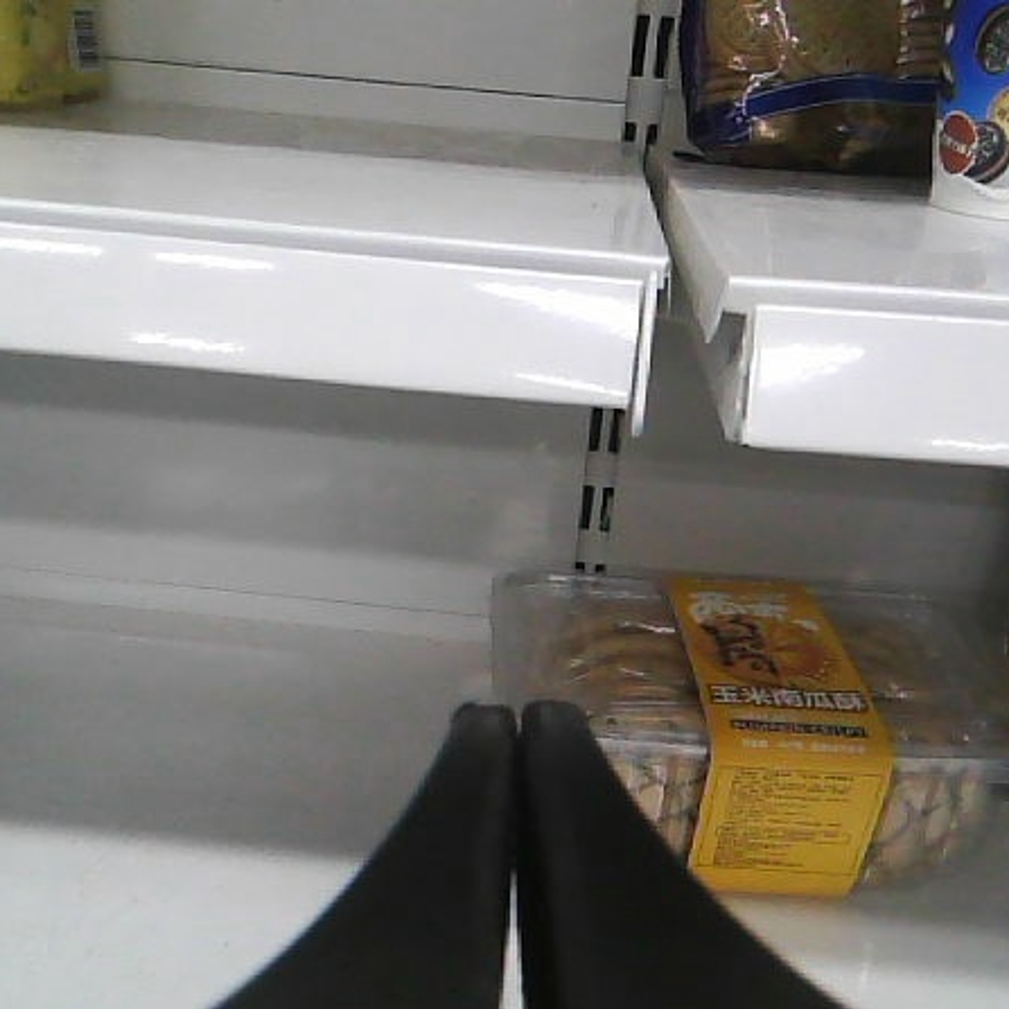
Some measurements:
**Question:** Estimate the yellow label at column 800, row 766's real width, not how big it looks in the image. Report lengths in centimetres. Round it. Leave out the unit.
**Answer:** 7

